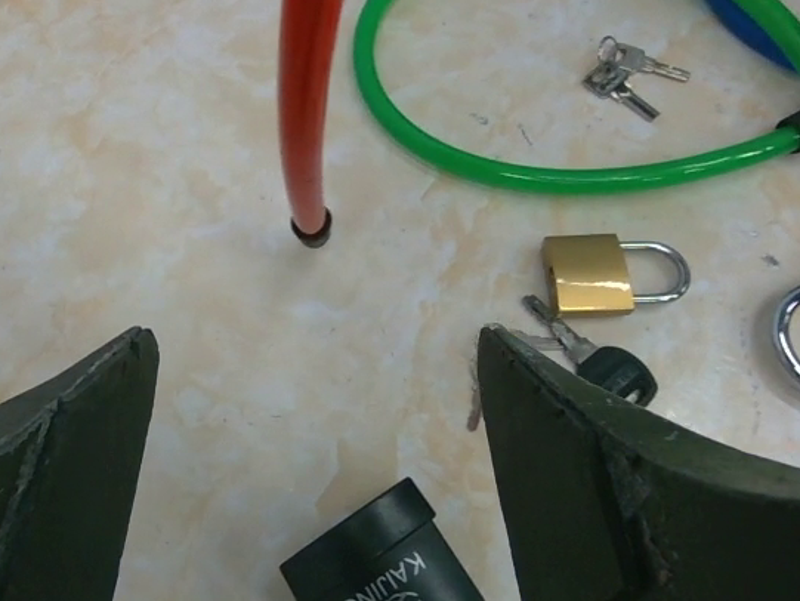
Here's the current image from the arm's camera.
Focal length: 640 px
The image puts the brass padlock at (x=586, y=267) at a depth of 11 inches.
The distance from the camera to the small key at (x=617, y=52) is 13 inches.
